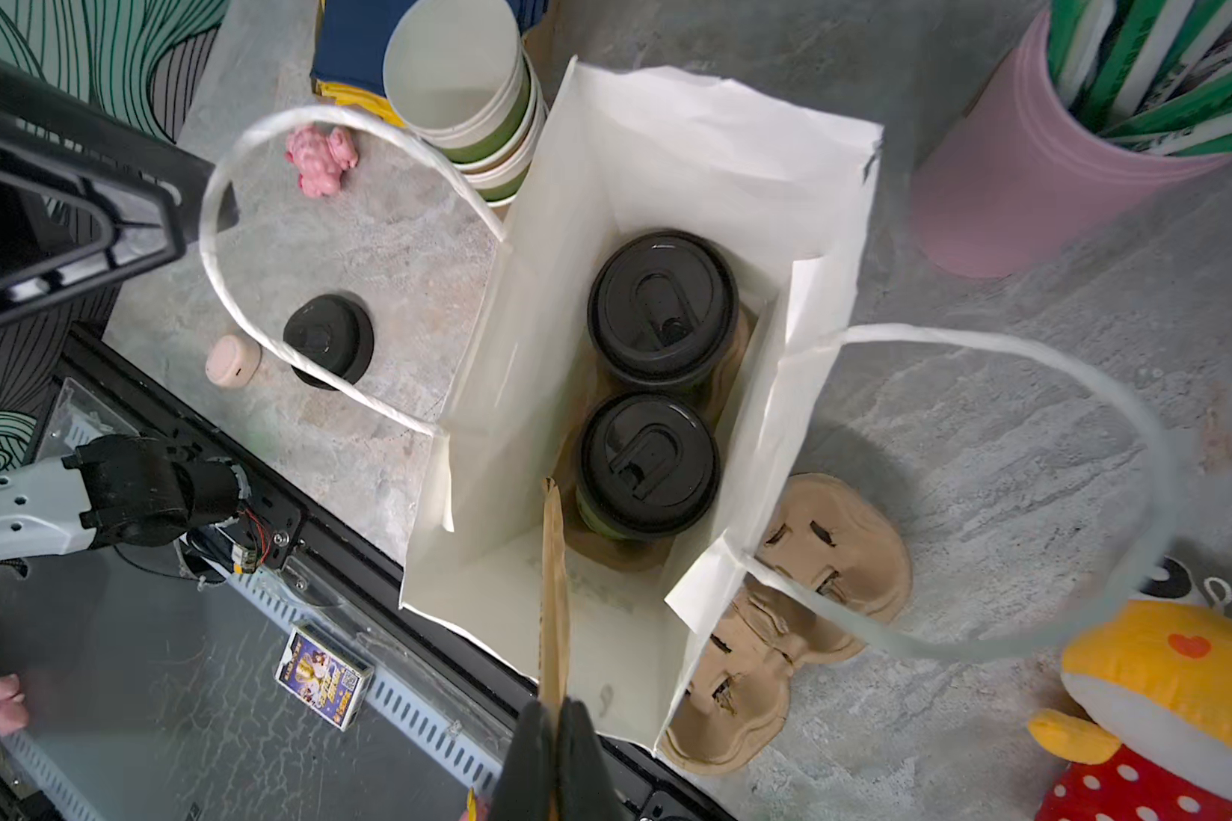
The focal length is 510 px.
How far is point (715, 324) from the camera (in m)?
0.280
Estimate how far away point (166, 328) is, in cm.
58.8
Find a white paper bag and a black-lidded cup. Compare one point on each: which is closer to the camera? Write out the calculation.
White paper bag: at (667, 147), depth: about 21.1 cm
Black-lidded cup: at (652, 472), depth: about 29.3 cm
Depths: 21.1 < 29.3
Closer: white paper bag
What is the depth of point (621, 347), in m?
0.292
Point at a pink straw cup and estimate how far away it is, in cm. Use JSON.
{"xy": [1020, 182], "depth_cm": 26.6}
